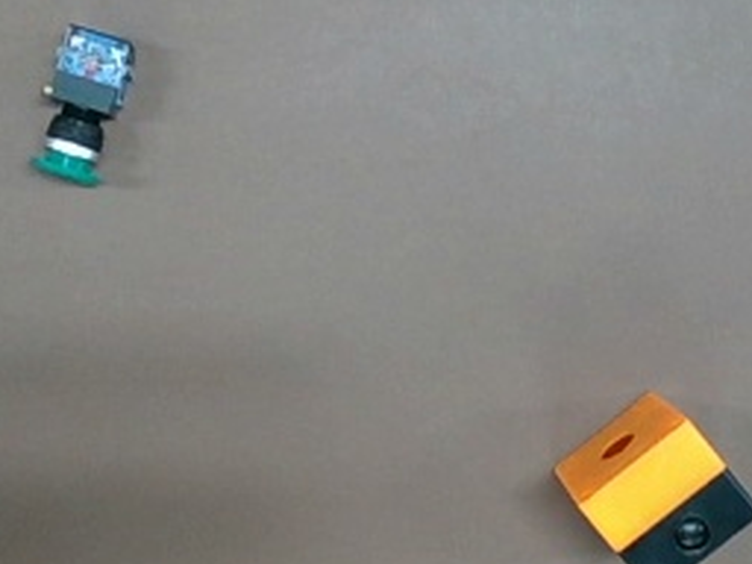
Operator: gripper aperture needed for the orange block at x=644, y=462, in millimeters?
Robot: 70 millimetres.
